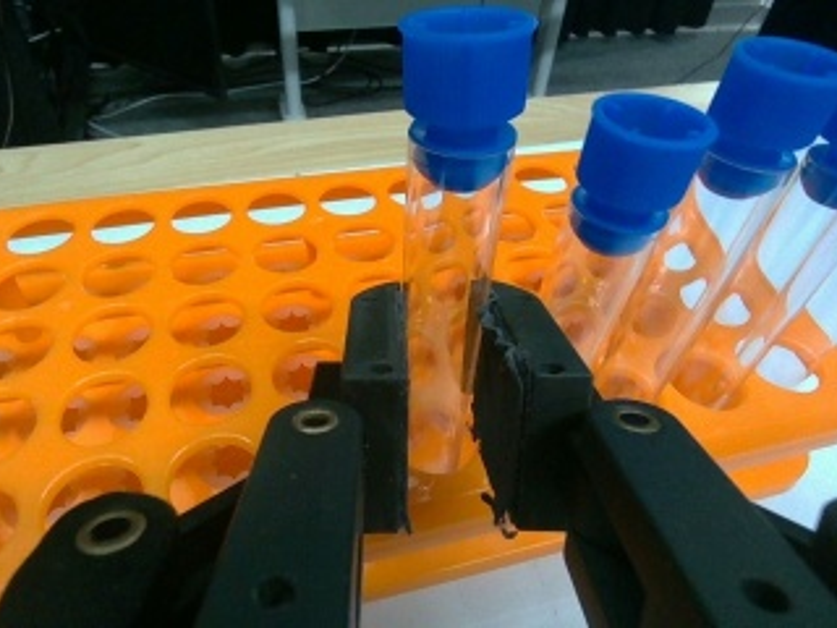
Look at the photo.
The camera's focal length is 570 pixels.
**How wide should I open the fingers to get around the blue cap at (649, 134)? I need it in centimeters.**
~1.5 centimeters

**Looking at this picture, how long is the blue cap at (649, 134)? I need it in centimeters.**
~2.3 centimeters

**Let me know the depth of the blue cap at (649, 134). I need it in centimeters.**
~7.8 centimeters

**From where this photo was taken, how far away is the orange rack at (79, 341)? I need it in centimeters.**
~13.7 centimeters

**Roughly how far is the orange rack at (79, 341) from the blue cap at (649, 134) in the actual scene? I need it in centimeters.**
~13.0 centimeters

